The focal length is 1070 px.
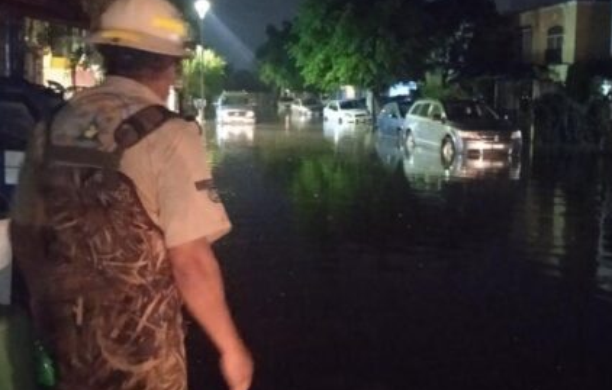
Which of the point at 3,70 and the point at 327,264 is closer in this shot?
the point at 327,264

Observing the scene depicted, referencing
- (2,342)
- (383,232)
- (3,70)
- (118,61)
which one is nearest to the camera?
(118,61)

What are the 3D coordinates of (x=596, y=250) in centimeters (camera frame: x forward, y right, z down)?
(1208, 324, 62)

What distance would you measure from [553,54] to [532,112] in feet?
47.7

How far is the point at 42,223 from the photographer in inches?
128

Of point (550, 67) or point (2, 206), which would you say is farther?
point (550, 67)

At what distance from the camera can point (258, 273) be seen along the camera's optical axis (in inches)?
406

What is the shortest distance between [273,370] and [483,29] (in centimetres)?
4851

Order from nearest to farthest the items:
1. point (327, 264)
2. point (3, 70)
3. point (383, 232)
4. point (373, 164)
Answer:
point (327, 264), point (383, 232), point (3, 70), point (373, 164)

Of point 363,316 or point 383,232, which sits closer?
point 363,316

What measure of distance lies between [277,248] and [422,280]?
222 cm

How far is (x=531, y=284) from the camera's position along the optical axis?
9919 mm

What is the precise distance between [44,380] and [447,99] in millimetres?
25473

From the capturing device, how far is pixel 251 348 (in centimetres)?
740

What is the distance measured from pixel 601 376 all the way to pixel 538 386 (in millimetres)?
549

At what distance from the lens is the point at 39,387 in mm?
4294

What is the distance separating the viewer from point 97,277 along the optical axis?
316cm

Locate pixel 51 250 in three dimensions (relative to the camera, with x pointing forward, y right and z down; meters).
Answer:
(3.22, -0.78, 0.17)

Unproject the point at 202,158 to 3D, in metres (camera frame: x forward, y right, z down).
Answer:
(3.18, -0.31, -0.11)

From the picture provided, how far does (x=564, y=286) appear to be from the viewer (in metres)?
9.88

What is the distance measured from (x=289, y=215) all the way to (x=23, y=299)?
9.85 metres

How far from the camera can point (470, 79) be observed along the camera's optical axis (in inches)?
2057

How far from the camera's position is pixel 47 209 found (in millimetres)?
3221
